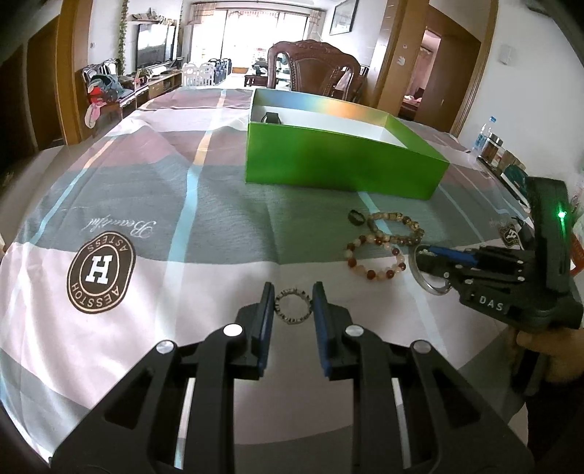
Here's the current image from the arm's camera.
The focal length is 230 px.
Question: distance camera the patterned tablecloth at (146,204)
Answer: That's 197 mm.

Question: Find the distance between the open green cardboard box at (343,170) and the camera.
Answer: Depth: 248 mm.

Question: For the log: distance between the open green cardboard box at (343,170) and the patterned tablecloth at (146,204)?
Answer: Best guess: 222 mm.

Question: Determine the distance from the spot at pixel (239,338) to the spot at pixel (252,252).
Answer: I'd say 110 mm.

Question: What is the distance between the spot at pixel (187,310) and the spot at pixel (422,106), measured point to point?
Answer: Close to 3736 mm.

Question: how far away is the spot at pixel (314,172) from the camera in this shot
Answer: Close to 247 mm.

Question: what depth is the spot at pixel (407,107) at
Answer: 2971 mm, roughly.

